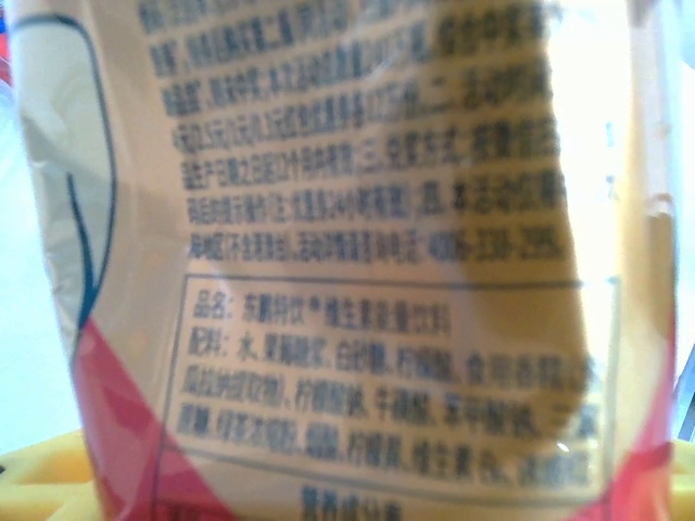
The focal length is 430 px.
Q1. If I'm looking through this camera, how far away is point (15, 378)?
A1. Roughly 202 millimetres

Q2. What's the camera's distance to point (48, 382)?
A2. Roughly 205 millimetres

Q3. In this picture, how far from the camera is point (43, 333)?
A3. Roughly 213 millimetres

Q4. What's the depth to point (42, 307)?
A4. Roughly 217 millimetres

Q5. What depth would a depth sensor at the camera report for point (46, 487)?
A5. Roughly 61 millimetres

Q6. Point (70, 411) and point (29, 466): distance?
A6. Roughly 167 millimetres

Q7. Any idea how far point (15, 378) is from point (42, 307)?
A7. Roughly 36 millimetres

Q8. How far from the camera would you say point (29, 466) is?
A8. Roughly 64 millimetres

